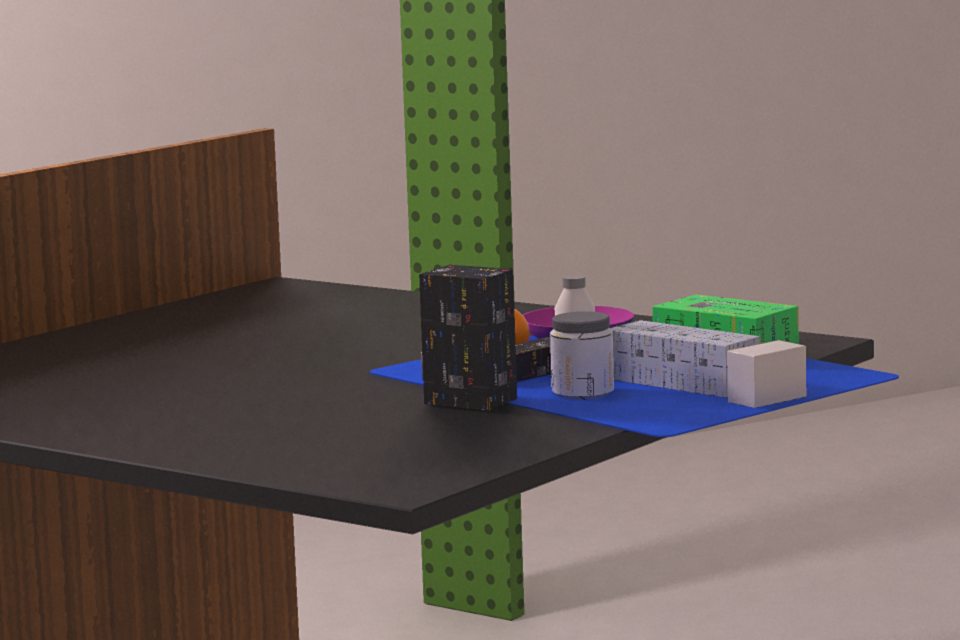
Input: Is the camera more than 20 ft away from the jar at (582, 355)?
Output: No
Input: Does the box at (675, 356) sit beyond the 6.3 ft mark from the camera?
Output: Yes
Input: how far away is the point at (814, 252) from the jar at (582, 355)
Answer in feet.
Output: 10.9 ft
